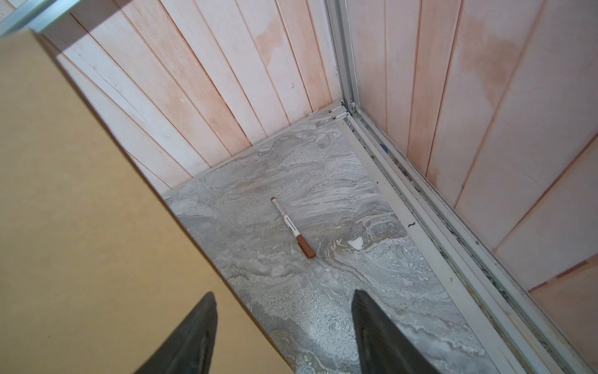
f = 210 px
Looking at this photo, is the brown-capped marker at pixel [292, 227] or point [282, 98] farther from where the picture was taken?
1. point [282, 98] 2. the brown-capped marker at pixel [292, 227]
1

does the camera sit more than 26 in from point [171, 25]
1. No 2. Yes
1

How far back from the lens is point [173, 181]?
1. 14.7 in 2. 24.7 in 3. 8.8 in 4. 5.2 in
2

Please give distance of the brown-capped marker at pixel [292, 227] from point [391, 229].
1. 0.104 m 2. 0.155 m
2

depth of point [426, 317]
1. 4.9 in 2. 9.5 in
2

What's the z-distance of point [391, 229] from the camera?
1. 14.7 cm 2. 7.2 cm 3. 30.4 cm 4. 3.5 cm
3

